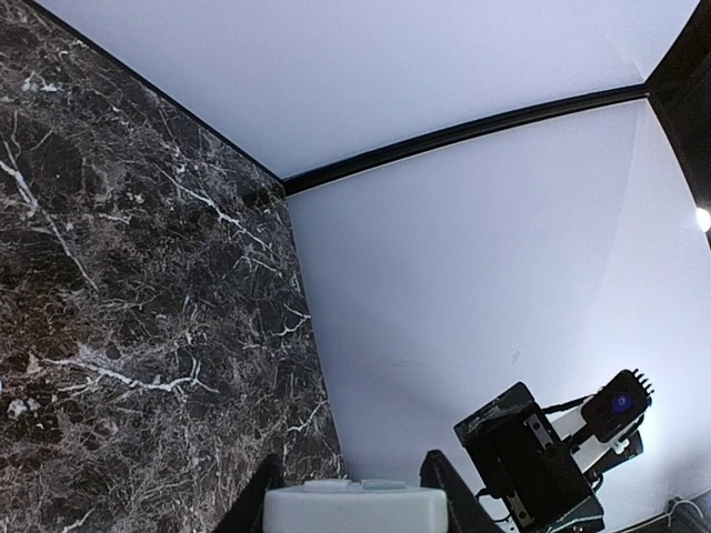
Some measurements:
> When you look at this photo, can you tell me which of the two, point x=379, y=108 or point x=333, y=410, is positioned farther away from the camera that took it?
point x=333, y=410
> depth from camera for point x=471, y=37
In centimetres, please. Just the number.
51.1
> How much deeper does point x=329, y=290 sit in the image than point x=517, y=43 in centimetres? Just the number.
31.8
